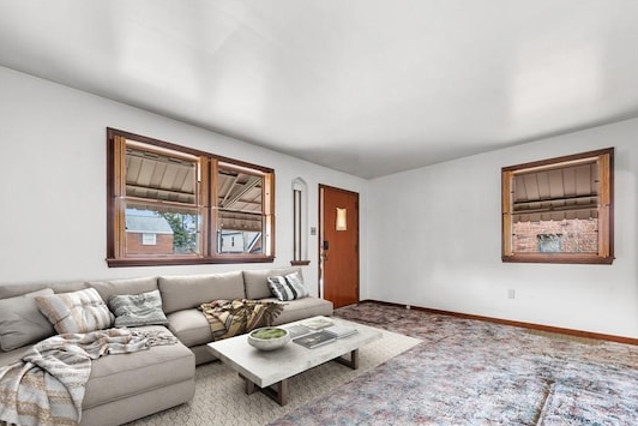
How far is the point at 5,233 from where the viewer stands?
2.47 m

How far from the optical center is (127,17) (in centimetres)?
194

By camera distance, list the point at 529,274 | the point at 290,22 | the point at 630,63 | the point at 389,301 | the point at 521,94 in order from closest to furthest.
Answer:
1. the point at 290,22
2. the point at 630,63
3. the point at 521,94
4. the point at 529,274
5. the point at 389,301

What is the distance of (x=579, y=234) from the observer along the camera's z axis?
4256mm

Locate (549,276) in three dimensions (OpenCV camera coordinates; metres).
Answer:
(3.09, 0.86, 3.93)

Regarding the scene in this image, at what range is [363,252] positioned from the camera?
6.07 meters

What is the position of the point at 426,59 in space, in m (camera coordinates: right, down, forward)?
(0.83, -1.17, 2.36)

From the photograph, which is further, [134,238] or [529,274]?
[529,274]

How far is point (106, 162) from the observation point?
3038 millimetres

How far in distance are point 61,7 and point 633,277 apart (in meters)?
5.73

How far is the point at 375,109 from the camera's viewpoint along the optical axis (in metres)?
3.25

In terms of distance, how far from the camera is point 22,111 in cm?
262

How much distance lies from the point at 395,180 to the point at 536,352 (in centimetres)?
355

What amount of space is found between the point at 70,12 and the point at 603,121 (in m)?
5.15

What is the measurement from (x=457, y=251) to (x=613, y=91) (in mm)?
2712

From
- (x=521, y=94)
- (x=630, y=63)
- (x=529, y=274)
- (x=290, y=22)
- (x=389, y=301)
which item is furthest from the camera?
(x=389, y=301)

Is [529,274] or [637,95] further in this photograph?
[529,274]

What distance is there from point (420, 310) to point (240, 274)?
330 centimetres

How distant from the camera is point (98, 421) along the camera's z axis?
170cm

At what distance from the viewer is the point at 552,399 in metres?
2.17

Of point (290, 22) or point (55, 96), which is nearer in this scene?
point (290, 22)

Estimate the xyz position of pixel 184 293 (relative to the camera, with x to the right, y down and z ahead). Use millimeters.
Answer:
(-1455, 877, 3182)

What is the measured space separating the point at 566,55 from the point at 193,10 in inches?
105
